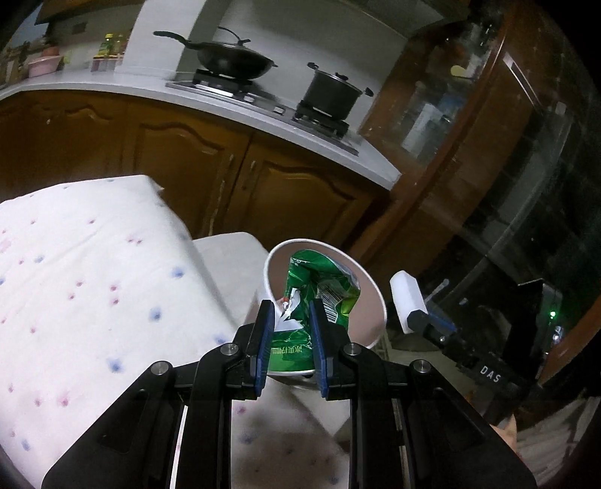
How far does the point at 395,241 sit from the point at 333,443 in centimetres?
65.1

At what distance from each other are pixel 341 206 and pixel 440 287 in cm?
75.0

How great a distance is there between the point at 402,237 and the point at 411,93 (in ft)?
2.284

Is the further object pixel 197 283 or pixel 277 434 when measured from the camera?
pixel 197 283

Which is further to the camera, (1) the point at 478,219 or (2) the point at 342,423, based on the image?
(1) the point at 478,219

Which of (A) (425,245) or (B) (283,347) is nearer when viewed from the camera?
(B) (283,347)

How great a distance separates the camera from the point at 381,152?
92.0 centimetres

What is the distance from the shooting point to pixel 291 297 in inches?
4.93

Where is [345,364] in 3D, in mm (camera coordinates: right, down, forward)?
(19, 40, 72)

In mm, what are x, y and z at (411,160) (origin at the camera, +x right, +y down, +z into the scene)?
(442, -315, 715)

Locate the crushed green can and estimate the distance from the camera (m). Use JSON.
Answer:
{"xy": [301, 324], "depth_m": 0.113}

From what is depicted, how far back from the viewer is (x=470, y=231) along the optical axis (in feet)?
2.906

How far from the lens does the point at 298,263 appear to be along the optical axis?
0.429 feet

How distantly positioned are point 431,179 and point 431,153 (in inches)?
5.07

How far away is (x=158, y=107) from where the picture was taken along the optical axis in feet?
1.781

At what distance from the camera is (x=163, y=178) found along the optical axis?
698 mm

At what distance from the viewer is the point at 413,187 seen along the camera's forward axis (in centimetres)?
62.6

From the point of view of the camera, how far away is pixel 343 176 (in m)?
0.708
